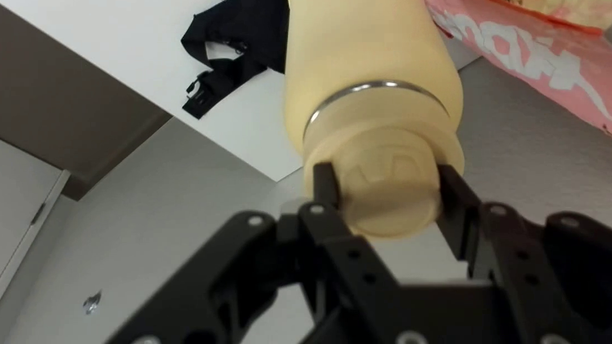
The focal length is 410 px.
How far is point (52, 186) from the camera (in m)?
2.104
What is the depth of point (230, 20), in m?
0.574
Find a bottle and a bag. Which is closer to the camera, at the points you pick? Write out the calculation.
Bottle: pixel (365, 28), depth ≈ 19.2 cm
Bag: pixel (537, 56), depth ≈ 34.1 cm
Comparison: 19.2 < 34.1
Closer to the camera: bottle
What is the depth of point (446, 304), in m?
0.090
